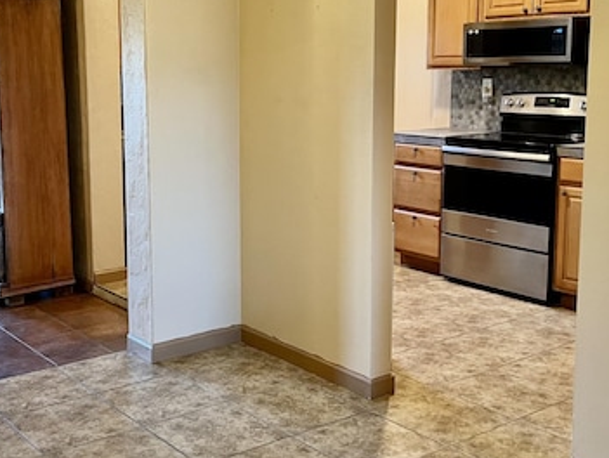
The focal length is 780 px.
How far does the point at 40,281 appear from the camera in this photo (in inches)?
188

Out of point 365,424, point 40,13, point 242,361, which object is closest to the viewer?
point 365,424

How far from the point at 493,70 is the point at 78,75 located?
2846 mm

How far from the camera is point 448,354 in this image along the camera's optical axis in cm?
395

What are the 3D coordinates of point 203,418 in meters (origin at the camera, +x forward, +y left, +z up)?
(3.14, 0.40, -0.75)

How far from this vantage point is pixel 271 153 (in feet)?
12.2

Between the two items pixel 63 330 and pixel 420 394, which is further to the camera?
pixel 63 330

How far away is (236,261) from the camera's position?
3.97 meters

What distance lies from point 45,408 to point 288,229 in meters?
1.32

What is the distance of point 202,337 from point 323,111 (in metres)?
1.31

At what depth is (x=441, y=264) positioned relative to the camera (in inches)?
210

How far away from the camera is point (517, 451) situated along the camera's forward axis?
9.75 ft

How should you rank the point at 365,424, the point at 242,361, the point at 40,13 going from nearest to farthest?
the point at 365,424 → the point at 242,361 → the point at 40,13

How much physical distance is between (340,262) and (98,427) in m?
1.21

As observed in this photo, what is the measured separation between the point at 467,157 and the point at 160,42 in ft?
7.50

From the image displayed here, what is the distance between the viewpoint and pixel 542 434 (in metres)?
3.12

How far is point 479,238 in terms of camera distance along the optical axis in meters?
5.03

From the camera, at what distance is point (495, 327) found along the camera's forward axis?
173 inches

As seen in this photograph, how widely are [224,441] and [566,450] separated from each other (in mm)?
1238

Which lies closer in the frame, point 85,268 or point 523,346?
point 523,346

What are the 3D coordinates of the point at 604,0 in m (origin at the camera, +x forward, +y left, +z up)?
(2.37, -0.88, 0.68)

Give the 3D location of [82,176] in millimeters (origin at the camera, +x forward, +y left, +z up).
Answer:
(4908, 1431, 338)
